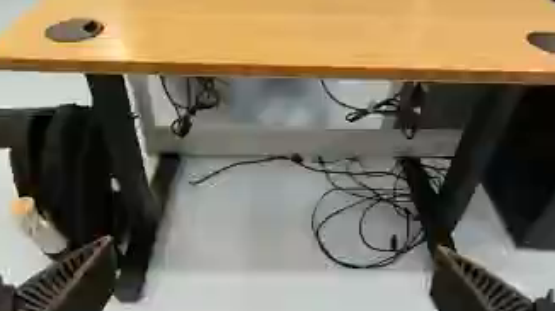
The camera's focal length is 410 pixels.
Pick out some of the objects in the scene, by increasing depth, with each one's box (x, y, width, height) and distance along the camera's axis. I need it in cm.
black bag: [9, 105, 115, 141], 93.8 cm
black cable: [160, 75, 61, 63], 134.2 cm
black cable: [318, 80, 101, 59], 139.0 cm
black cable: [189, 155, 255, 115], 140.2 cm

